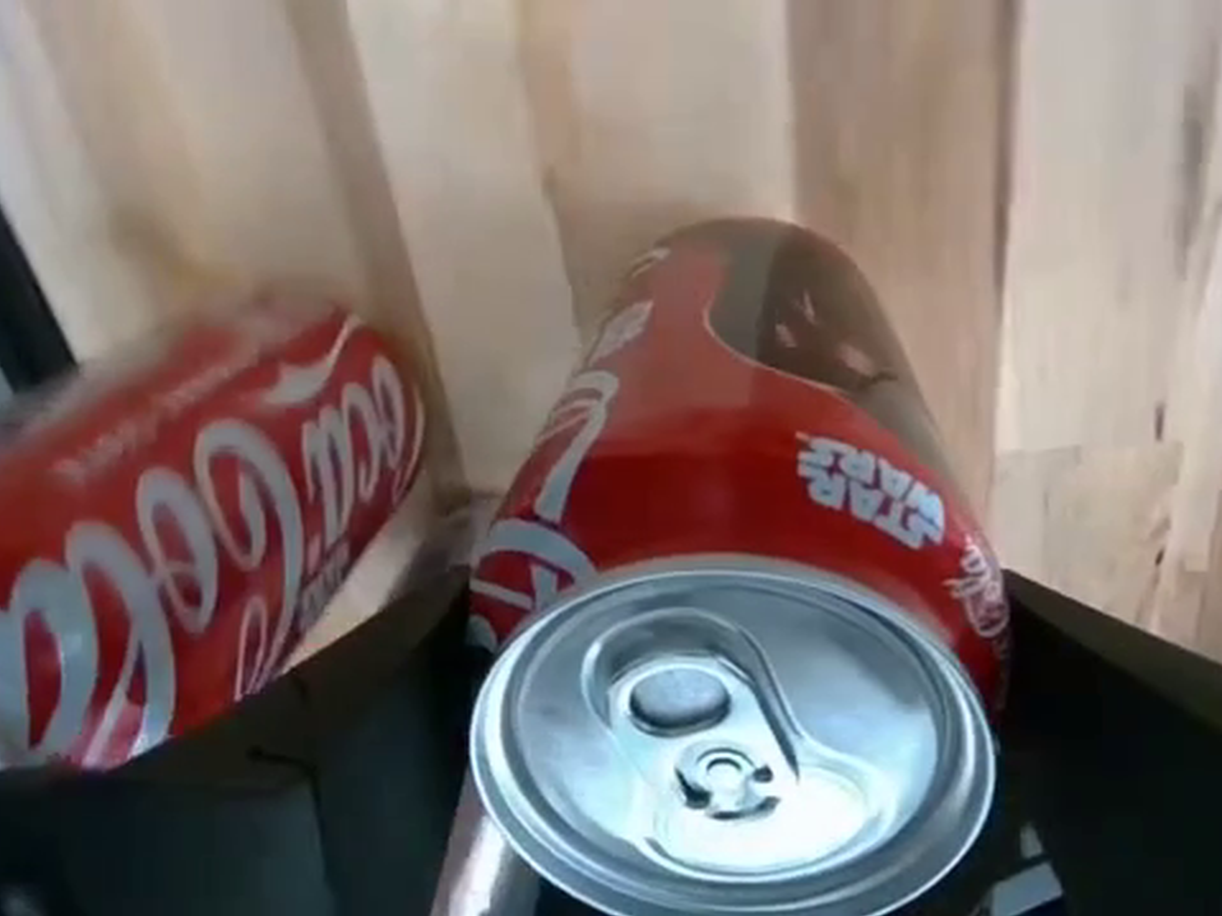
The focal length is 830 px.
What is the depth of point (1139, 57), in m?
0.16
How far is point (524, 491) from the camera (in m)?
0.09
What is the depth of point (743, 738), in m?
0.08
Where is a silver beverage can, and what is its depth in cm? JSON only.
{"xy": [736, 738], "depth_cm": 8.3}
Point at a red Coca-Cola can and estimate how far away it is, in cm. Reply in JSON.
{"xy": [95, 560], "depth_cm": 11.8}
